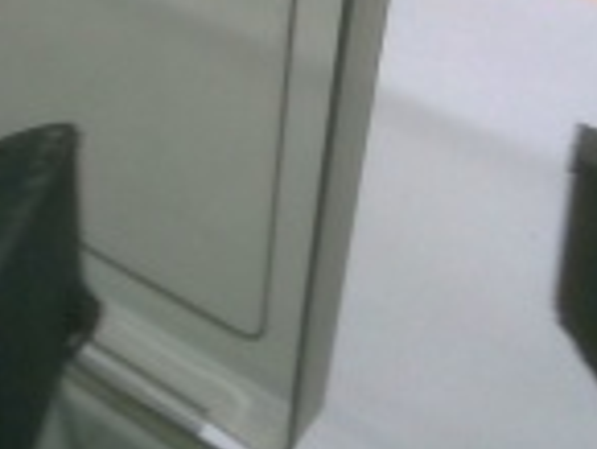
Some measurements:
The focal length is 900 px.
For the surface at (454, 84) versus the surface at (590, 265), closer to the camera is the surface at (590, 265).
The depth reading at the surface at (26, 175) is 8.6 cm.
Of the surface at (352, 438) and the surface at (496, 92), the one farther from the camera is the surface at (496, 92).
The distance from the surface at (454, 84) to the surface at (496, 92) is 1.3 cm.
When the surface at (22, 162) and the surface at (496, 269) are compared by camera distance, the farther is the surface at (496, 269).
